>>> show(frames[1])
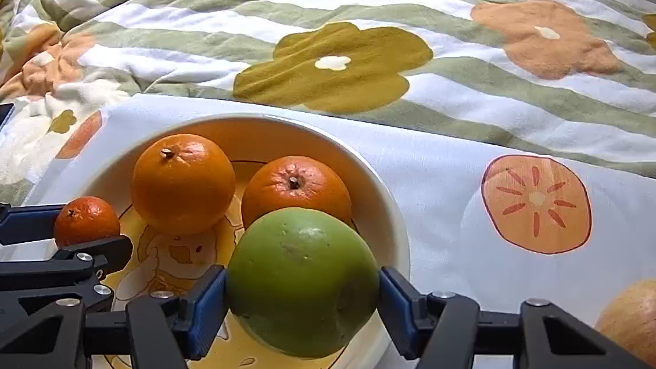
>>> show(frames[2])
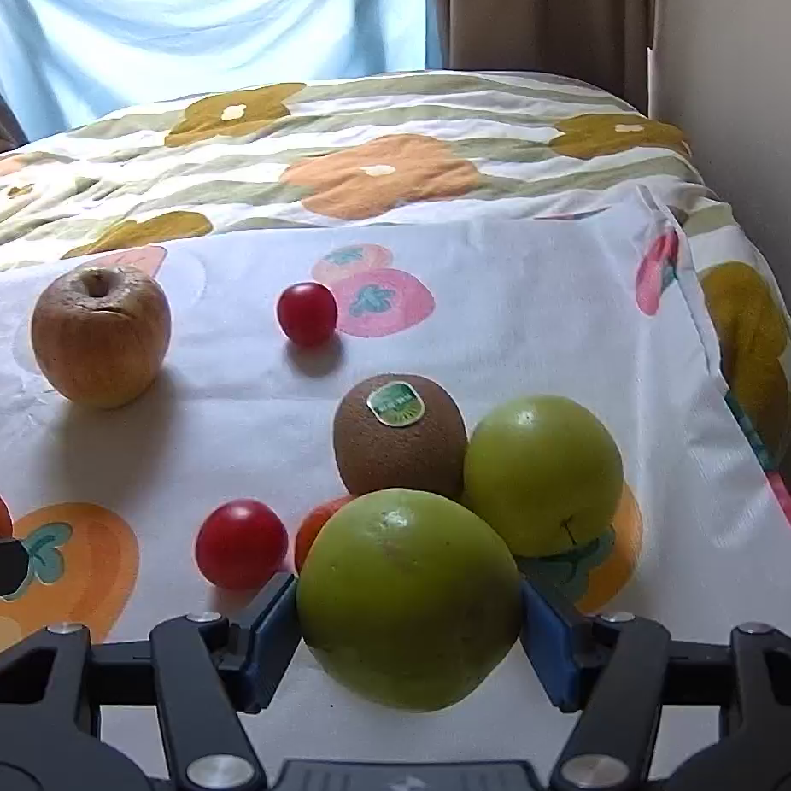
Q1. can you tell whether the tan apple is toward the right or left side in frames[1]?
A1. Right

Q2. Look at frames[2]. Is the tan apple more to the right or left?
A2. Left

